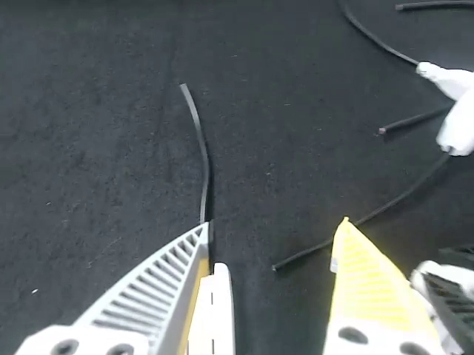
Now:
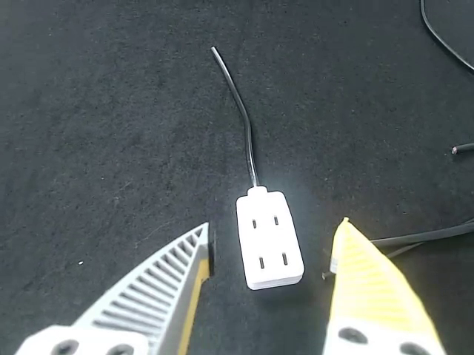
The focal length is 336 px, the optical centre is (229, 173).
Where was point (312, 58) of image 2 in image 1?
[243, 59]
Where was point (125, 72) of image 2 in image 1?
[61, 94]
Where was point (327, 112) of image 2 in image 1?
[263, 109]
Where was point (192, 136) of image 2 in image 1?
[135, 149]
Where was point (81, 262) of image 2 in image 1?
[35, 290]
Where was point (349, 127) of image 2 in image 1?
[284, 121]
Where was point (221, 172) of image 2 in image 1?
[167, 181]
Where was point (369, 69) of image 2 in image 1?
[298, 63]
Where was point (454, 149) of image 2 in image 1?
[383, 129]
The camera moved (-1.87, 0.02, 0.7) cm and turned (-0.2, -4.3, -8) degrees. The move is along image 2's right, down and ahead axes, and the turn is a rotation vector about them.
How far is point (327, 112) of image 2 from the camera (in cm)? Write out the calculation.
In image 1: (263, 109)
Lens distortion: small
With the camera's turn undone = (263, 109) rotated by (0.2, 4.3, 8) degrees = (297, 114)
Disparity in x = 297 − 327 = -30 px
Pixels from centre = 297 − 229 = 68 px
Depth = (focal length × move right − pixels from centre × move ahead) ÷ disparity = (336 × (-1.87) − 68 × 0.7) ÷ (-30) = (-628.32 − 47.6) ÷ (-30) = -675.92 ÷ (-30) = 22.5 cm
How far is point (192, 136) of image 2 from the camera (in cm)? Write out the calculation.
In image 1: (135, 149)
Lens distortion: small
With the camera's turn undone = (135, 149) rotated by (0.2, 4.3, 8) degrees = (166, 137)
Disparity in x = 166 − 192 = -26 px
Pixels from centre = 166 − 229 = -63 px
Depth = (focal length × move right − pixels from centre × move ahead) ÷ disparity = (336 × (-1.87) − (-63) × 0.7) ÷ (-26) = (-628.32 − (-44.1)) ÷ (-26) = -584.22 ÷ (-26) = 22.5 cm
